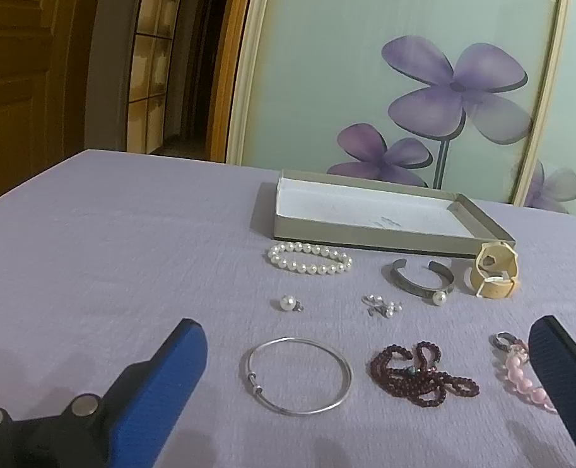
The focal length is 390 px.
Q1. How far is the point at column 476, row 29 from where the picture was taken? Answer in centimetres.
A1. 81.9 centimetres, roughly.

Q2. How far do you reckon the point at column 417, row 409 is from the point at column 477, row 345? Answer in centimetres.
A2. Best guess: 9.6 centimetres.

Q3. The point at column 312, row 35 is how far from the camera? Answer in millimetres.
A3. About 857 millimetres from the camera.

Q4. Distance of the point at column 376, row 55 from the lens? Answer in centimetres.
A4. Around 86.9 centimetres.

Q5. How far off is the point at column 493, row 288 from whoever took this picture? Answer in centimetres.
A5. The depth is 34.0 centimetres.

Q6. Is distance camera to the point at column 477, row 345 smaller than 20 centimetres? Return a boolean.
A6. false

